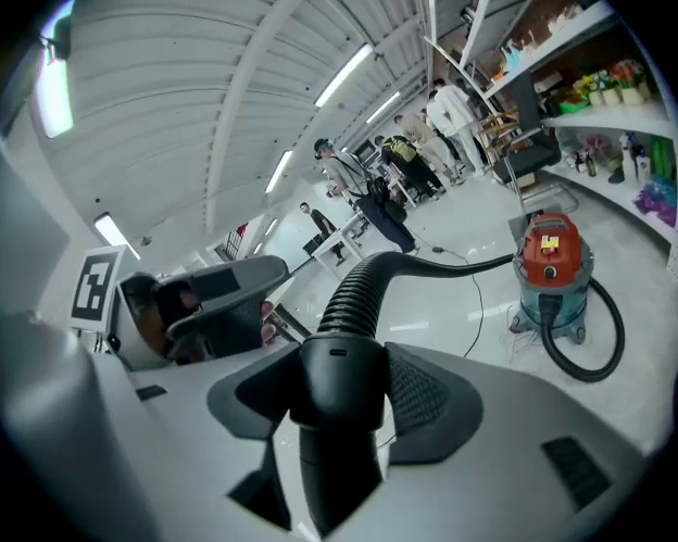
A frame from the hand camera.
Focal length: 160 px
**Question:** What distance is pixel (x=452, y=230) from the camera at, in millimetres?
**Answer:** Close to 1648 millimetres.

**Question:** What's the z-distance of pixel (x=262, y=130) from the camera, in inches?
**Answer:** Depth: 84.5 inches.

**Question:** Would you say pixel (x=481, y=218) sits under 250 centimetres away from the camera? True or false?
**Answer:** True.

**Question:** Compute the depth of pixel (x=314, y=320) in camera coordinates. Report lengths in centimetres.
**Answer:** About 246.4 centimetres from the camera.

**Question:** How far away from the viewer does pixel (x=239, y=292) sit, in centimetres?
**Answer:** Roughly 11.3 centimetres.

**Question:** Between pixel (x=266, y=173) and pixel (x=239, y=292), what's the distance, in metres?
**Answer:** ~4.560 metres

